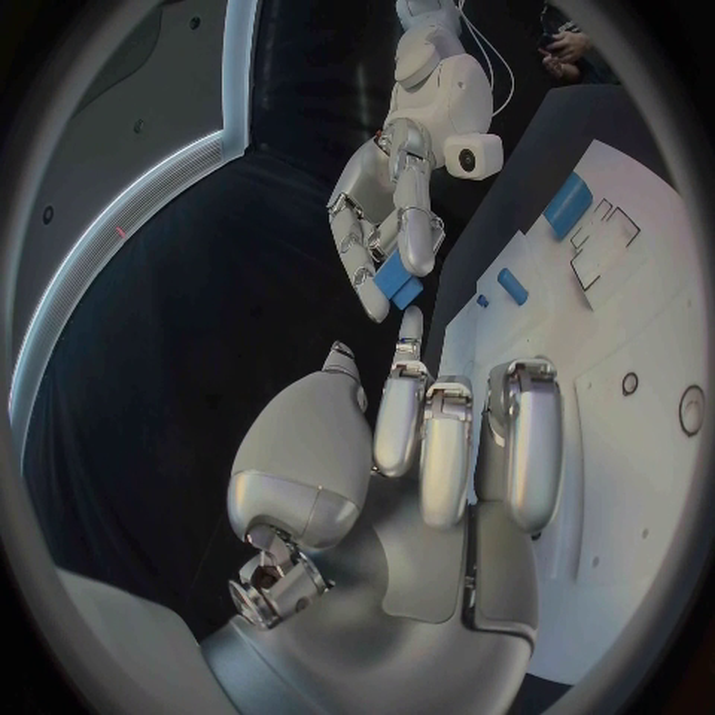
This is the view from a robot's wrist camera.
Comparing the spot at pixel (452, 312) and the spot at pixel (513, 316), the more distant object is the spot at pixel (452, 312).
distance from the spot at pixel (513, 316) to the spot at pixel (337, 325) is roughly 60 centimetres
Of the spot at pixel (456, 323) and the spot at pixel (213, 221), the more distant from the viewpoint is the spot at pixel (213, 221).
